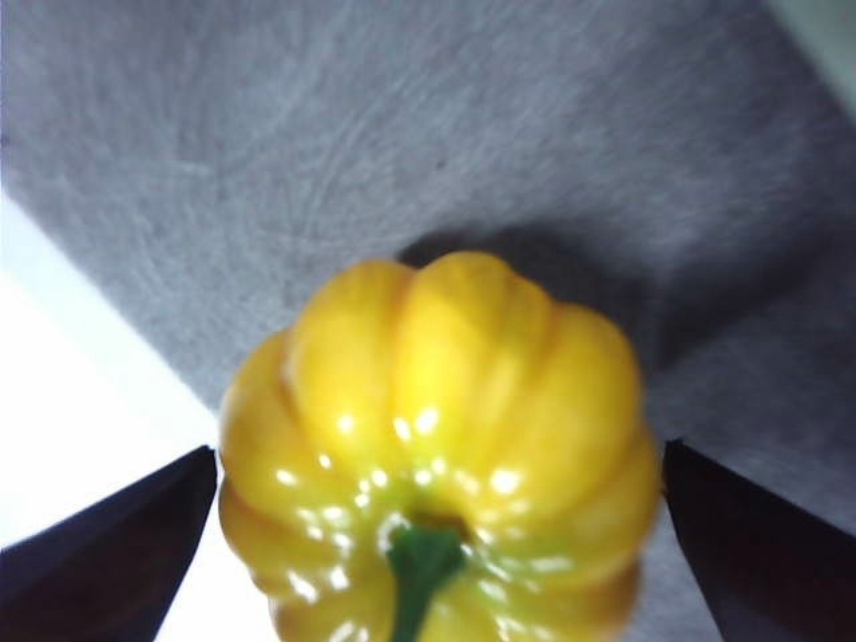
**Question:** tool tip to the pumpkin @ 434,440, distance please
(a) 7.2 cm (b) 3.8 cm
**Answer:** b

